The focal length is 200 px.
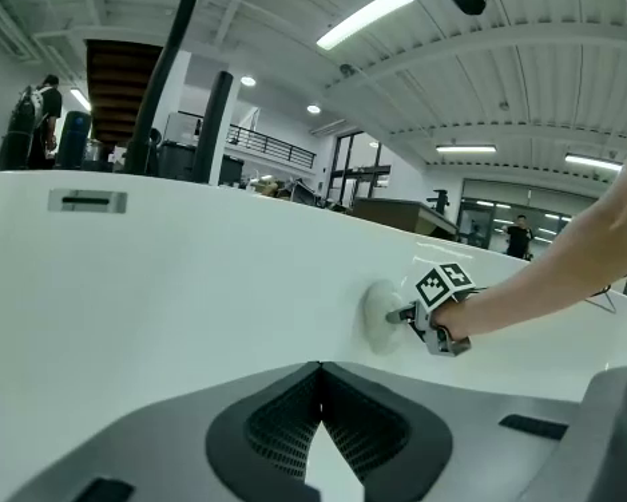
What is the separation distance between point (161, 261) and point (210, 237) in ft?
0.24

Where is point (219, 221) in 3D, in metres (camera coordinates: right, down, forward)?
(-0.132, -0.043, 0.271)

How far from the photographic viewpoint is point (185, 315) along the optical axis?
0.25 metres

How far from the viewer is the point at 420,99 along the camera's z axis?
2.57 metres

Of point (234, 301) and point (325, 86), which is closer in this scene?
point (234, 301)

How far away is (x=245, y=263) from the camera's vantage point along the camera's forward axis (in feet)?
0.97

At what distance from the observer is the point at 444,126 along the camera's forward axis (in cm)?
304.0

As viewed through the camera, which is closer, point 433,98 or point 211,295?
point 211,295

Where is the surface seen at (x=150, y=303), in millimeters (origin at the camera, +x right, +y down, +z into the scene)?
(-220, 67, 224)

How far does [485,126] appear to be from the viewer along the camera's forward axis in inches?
97.62

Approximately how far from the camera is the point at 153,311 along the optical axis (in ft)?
0.74

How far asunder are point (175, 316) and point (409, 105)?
4.03m

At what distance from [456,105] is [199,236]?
12.615ft

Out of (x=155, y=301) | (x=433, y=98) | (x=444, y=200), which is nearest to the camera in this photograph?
(x=155, y=301)

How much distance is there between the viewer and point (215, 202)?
266 millimetres

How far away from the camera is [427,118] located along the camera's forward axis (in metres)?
3.00

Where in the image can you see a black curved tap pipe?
[174, 44]

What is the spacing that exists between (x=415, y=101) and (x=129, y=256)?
3.91 meters
